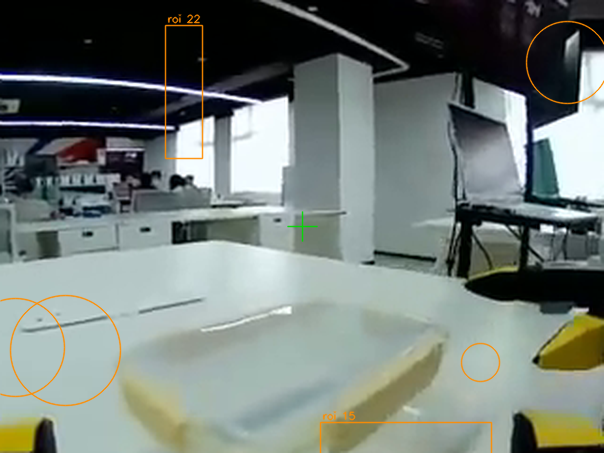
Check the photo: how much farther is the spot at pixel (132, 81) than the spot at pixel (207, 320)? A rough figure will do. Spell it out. four hundred forty-two centimetres
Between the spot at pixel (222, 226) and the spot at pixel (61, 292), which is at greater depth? the spot at pixel (222, 226)
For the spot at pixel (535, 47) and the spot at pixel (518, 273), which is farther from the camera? the spot at pixel (535, 47)
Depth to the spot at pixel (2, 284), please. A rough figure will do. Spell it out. sixty-five centimetres
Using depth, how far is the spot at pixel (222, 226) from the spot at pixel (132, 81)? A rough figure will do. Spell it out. two hundred ninety-eight centimetres
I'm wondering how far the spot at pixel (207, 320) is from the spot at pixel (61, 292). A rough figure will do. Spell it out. thirty-three centimetres
